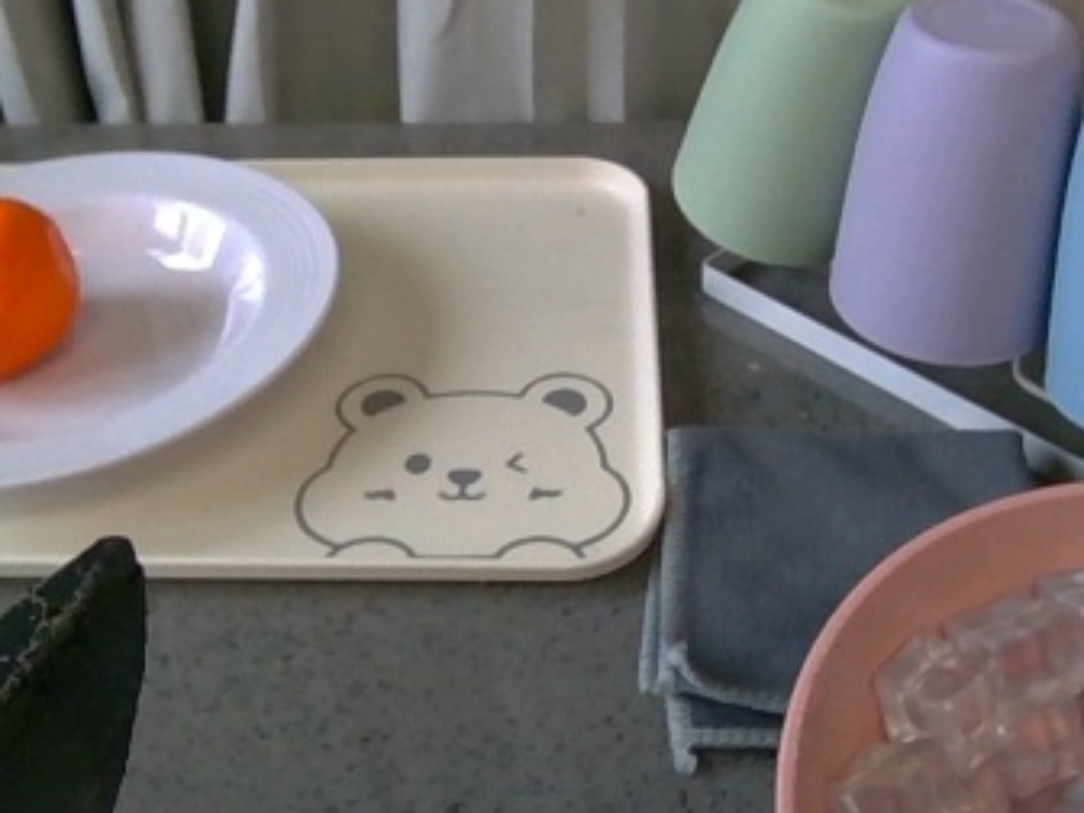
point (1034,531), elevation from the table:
9 cm
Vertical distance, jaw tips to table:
23 cm
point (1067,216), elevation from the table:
11 cm
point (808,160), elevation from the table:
10 cm
